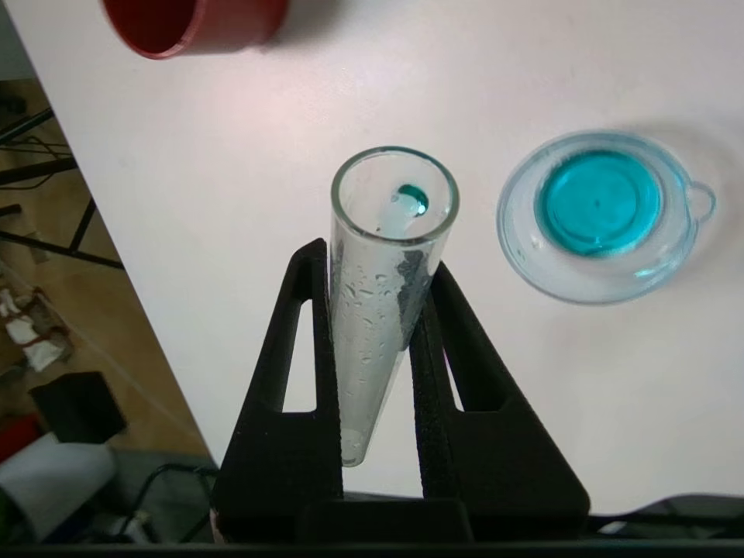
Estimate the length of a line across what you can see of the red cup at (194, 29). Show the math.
True size ≈ 9.8 cm
Endpoints: (115, 29), (277, 29)
Size in the image = 277 - 115 = 162 px
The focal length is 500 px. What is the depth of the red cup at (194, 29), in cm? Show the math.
Depth = focal length · true size / size in the image = 500 · 9.8 / 162 = 30.2 cm
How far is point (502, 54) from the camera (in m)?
0.278
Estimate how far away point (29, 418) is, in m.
2.638
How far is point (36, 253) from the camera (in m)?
2.125
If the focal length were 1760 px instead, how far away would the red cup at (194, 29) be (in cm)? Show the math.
Depth = focal length · true size / size in the image = 1760 · 9.8 / 162 = 106.5 cm
